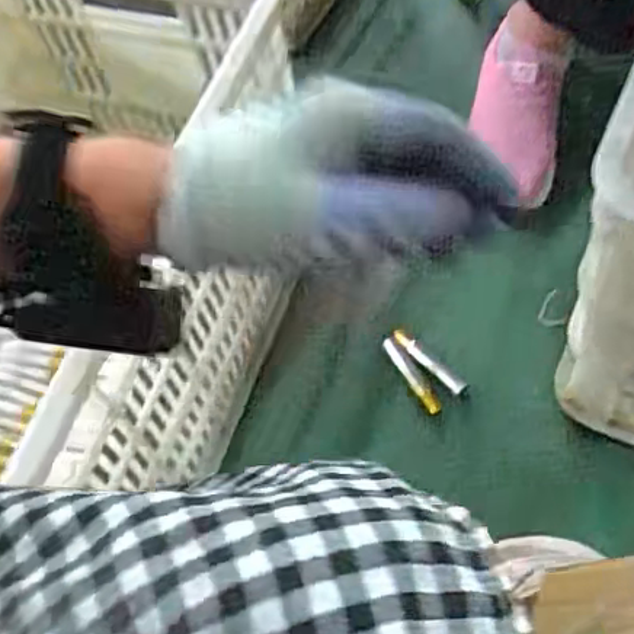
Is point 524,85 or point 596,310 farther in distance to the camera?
point 524,85

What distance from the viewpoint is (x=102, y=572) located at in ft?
0.76

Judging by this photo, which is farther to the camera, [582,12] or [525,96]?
[525,96]

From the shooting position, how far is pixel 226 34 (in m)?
0.68

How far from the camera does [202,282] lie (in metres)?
0.63

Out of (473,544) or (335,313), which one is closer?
(473,544)

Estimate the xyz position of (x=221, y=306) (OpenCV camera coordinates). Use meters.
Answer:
(-0.075, -0.008, 0.667)

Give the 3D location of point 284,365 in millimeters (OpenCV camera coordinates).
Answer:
(-30, 46, 771)

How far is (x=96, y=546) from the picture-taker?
0.25 metres

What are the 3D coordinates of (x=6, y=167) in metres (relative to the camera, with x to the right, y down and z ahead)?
(-0.112, -0.053, 0.316)

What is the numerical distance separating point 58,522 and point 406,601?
0.12 meters

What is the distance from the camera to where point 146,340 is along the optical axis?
0.36 meters

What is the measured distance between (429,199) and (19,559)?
0.592 feet

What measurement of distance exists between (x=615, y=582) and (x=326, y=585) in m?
0.23

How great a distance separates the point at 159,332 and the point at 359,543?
0.16 meters

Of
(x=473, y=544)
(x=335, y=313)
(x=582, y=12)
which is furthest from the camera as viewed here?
(x=335, y=313)

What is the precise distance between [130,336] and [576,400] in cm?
41.9

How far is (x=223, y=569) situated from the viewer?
0.22 m

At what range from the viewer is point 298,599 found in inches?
8.32

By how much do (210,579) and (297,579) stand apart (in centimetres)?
2.4

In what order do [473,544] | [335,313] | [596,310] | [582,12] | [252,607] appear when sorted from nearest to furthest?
[252,607], [473,544], [596,310], [582,12], [335,313]

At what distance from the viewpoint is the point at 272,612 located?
20.9 centimetres

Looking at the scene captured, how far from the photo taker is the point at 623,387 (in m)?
0.61
